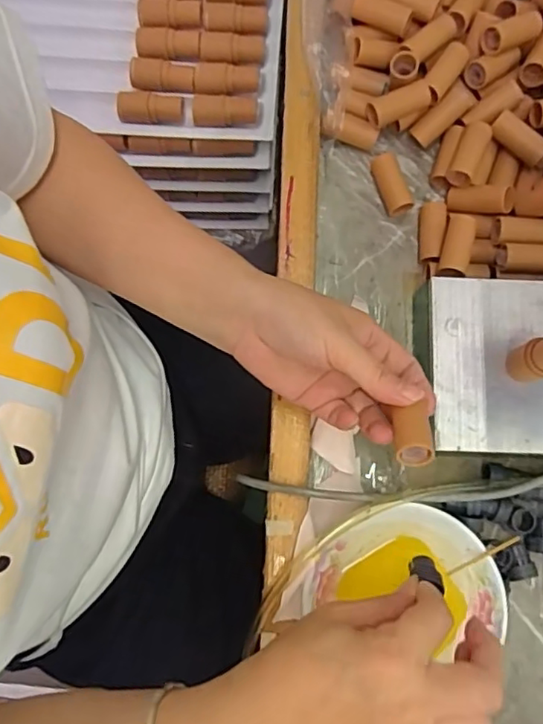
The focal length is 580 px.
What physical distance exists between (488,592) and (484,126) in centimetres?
34.5

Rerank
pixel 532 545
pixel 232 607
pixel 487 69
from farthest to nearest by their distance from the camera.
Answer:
pixel 232 607
pixel 487 69
pixel 532 545

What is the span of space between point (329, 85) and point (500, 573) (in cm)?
38.1

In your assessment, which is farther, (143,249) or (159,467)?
(159,467)

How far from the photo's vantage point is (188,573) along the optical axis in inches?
20.72

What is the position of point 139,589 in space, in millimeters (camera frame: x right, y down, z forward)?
(-113, 196, 497)

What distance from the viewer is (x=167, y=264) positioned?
1.154 ft

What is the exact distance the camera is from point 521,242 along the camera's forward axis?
428 mm

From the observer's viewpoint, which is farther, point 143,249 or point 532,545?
point 532,545

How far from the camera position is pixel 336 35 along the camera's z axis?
471 mm

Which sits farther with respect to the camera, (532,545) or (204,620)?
(204,620)

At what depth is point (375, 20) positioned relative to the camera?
1.530 feet

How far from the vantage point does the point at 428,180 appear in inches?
18.58

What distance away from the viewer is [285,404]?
16.65 inches

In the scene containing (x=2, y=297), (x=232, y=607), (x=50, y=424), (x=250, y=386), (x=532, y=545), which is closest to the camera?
(x=2, y=297)

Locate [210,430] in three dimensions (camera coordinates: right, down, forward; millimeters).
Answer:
(-58, 65, 557)

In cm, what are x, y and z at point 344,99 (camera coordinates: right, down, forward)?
(5.8, -20.9, 46.0)

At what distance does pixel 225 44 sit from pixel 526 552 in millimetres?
484

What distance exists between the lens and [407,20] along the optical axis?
46.1cm

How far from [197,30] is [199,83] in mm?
46

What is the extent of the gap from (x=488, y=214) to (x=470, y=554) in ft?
0.825

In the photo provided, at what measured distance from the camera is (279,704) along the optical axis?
0.295 meters

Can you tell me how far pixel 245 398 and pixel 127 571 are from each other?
21.6 centimetres
